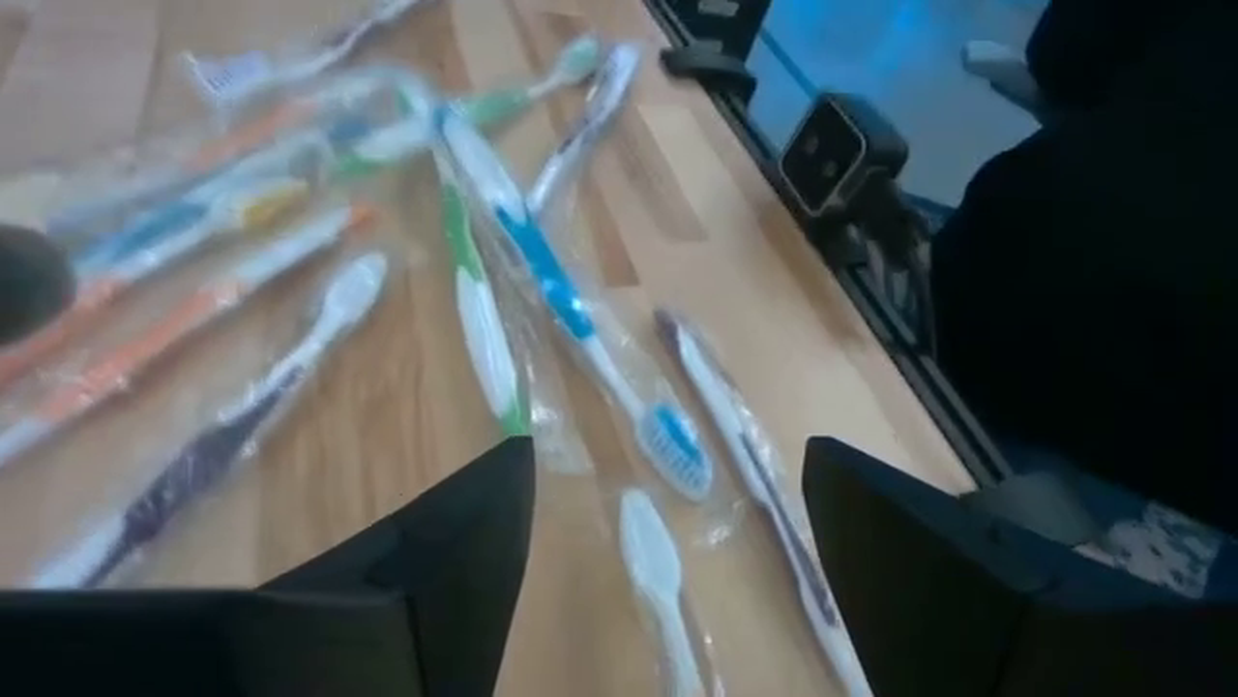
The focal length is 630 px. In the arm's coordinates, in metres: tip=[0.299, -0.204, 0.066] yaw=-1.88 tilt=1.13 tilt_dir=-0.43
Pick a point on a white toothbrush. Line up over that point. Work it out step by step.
White toothbrush: at (648, 564)
Spot straight below the gripper: (594, 620)
Offset right in the image ≈ 0.012 m
Offset up in the image ≈ 0.011 m
Image right, in the arm's axes = (cos(yaw), sin(yaw)) = (cos(-1.88), sin(-1.88)) = (-0.304, -0.953)
Image up, in the arm's axes = (-sin(yaw), cos(yaw)) = (0.953, -0.304)
Move = offset right × image right + offset up × image up = 0.012 × (-0.304, -0.953) + 0.011 × (0.953, -0.304) = (0.007, -0.015) m
New position = tip + move = (0.299, -0.204) + (0.007, -0.015) = (0.306, -0.219) m
Distance to move = √(0.007² + (-0.015)²) = 0.017 m
Lined up before moving (within 0.02 m)? 0.017 < 0.02, so yes
